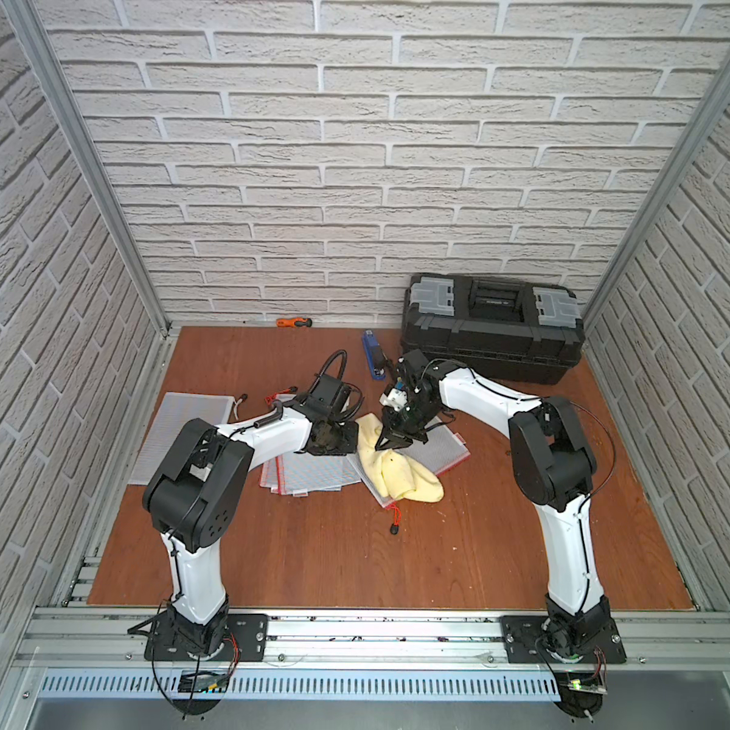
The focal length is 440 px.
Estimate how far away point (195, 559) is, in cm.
53.8
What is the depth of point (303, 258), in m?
1.105
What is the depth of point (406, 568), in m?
0.832
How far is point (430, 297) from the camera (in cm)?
105.5
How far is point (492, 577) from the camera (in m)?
0.826
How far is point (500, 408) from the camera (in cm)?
63.1
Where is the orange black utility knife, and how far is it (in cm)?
(281, 320), 124.3 cm
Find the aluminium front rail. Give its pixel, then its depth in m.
(327, 642), 0.766 m
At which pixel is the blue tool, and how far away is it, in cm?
(378, 359), 108.1 cm
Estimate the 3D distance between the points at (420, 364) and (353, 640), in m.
0.505
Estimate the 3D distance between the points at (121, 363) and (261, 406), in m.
0.353
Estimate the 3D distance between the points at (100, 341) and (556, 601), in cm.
100.0
